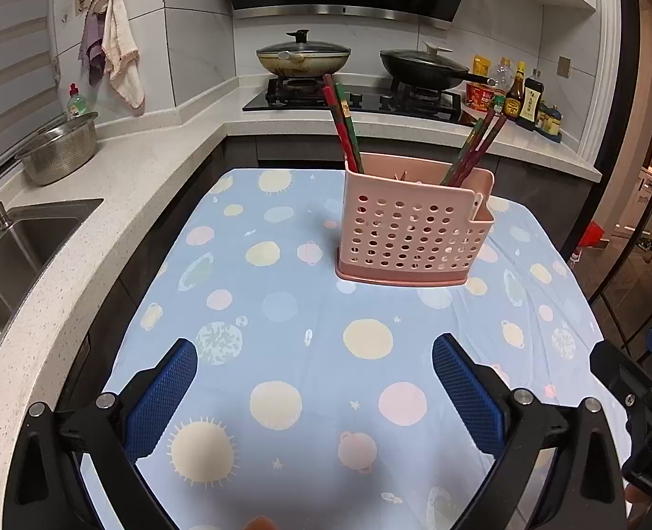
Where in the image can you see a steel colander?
(60, 148)

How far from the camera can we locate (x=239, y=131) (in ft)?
2.218

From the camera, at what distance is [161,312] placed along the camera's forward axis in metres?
0.305

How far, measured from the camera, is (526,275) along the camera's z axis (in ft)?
1.257

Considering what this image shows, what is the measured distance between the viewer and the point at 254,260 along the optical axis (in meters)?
0.376

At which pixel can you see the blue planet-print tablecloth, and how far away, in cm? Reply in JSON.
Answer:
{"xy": [311, 315], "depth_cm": 32.4}

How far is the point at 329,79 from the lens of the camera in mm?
249

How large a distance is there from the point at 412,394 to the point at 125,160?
688 millimetres

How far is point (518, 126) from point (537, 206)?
14.28 inches

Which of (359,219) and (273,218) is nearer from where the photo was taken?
(359,219)

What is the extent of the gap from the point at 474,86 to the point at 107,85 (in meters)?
1.318

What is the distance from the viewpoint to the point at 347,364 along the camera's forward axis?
283mm

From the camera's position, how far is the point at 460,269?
356 millimetres

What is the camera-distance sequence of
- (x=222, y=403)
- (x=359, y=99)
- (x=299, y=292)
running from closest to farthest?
(x=222, y=403) → (x=299, y=292) → (x=359, y=99)

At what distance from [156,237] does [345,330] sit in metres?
0.341

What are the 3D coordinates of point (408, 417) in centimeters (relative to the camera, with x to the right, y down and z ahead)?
(8.1, 14.7, 24.2)

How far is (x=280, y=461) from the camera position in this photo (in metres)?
0.209

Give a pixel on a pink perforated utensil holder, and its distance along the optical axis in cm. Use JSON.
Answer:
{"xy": [413, 225], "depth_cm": 30.7}

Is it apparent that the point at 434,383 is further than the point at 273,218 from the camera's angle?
No

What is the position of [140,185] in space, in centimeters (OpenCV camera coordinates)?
(-32.4, -13.6, 41.6)
